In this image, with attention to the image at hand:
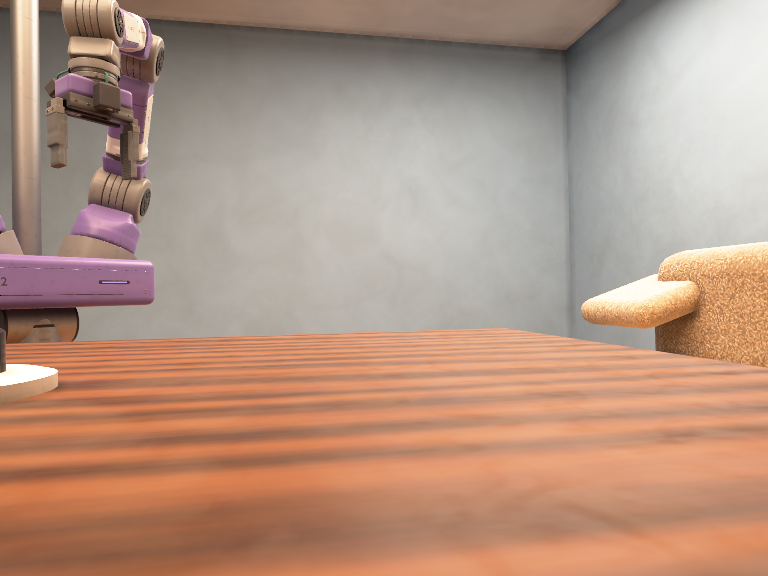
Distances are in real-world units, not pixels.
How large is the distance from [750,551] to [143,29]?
114.1 cm

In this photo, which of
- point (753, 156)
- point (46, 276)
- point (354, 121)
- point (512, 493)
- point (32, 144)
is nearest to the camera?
point (512, 493)

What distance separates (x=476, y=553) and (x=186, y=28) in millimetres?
4295

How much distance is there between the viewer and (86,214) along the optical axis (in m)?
1.145

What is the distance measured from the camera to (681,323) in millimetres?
2098

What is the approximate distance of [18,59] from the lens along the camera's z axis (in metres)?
1.096

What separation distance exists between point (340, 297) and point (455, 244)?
38.84 inches

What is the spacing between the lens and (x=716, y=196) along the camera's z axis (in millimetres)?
2787

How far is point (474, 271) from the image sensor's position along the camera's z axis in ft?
13.363

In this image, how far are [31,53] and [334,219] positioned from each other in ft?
9.160

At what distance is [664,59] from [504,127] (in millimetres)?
1239

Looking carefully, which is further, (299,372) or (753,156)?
(753,156)

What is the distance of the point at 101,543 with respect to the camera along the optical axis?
0.131 meters

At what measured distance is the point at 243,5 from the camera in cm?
350.7

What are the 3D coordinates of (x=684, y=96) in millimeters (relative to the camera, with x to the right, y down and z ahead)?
(1732, -1104, 2997)

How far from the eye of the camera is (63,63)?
354.4cm

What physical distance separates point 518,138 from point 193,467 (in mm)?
4319

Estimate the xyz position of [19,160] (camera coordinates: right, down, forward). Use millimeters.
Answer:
(-767, -268, 1093)

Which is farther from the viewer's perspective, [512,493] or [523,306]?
[523,306]

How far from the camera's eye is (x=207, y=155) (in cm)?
371.1

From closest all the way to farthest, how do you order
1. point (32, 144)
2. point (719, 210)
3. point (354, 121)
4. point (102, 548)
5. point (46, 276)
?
point (102, 548), point (46, 276), point (32, 144), point (719, 210), point (354, 121)

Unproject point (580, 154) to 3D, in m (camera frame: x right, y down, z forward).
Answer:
(1.533, -1.041, 4.055)

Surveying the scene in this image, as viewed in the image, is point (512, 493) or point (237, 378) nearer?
point (512, 493)
